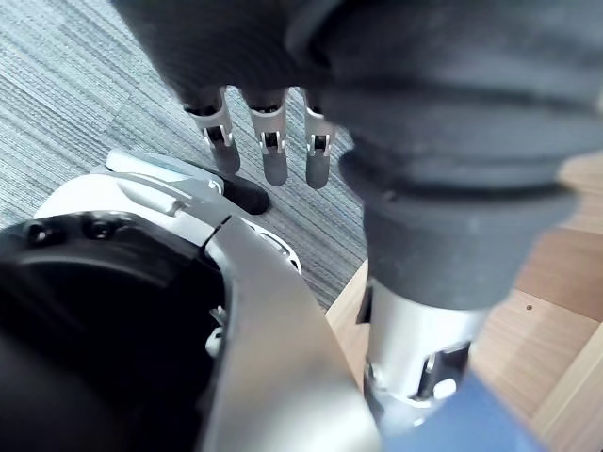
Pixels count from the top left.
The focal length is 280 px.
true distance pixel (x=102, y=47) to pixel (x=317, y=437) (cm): 66
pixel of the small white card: Not in this picture.
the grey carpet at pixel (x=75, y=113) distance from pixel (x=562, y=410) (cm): 79
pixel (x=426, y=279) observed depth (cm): 5
